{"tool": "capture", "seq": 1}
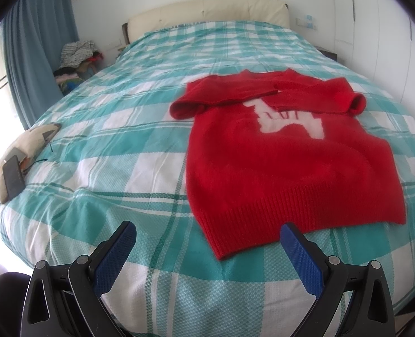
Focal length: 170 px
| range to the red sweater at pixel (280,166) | 197 mm |
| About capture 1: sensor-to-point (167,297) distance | 110 mm |
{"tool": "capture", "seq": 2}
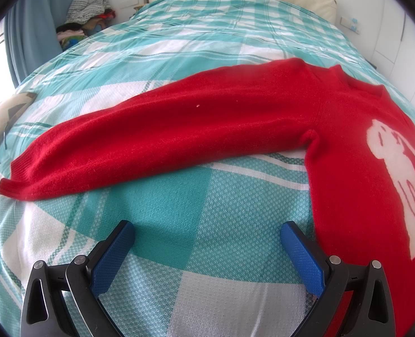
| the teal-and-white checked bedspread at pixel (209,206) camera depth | 97 mm |
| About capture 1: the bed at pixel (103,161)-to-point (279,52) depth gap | 469 mm |
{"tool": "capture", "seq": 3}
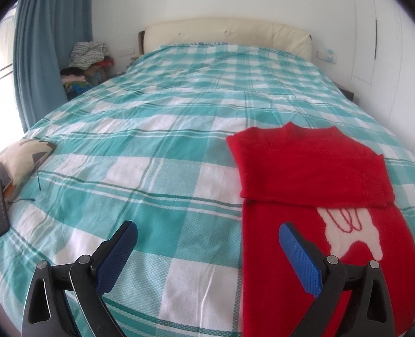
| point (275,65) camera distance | 1090 mm |
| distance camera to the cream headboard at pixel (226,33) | 1180 mm |
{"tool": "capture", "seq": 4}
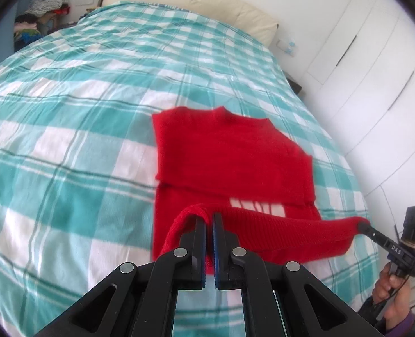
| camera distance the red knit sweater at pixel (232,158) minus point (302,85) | -1369 mm |
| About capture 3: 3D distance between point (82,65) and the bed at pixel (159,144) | 1940 mm |
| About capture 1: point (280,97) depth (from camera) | 324 mm |
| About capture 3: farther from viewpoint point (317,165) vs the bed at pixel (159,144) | The bed at pixel (159,144) |
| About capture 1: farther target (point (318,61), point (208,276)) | Point (318,61) |
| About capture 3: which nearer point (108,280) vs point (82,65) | Point (108,280) |
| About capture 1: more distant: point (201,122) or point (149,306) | Point (201,122) |
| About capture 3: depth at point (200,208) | 232 mm |
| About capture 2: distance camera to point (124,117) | 126 mm |
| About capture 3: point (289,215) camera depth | 210 mm |
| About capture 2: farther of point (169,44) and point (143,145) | Point (169,44) |
